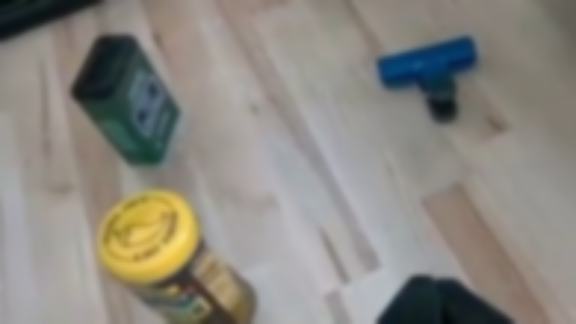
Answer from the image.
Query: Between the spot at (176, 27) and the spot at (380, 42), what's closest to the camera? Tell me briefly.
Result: Going with the spot at (380, 42).
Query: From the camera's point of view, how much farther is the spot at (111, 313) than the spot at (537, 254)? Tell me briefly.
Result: The spot at (111, 313) is farther by 5.7 centimetres.
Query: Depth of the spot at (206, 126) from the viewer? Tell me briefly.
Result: The camera is 48.2 centimetres from the spot at (206, 126).
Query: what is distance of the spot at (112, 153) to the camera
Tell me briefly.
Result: Depth: 49.0 centimetres.
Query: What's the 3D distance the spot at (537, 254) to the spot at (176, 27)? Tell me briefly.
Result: About 38.2 centimetres.
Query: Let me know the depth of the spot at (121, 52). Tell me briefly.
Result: Looks like 42.7 centimetres.
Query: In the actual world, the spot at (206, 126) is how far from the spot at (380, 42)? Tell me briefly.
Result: I get 15.9 centimetres.
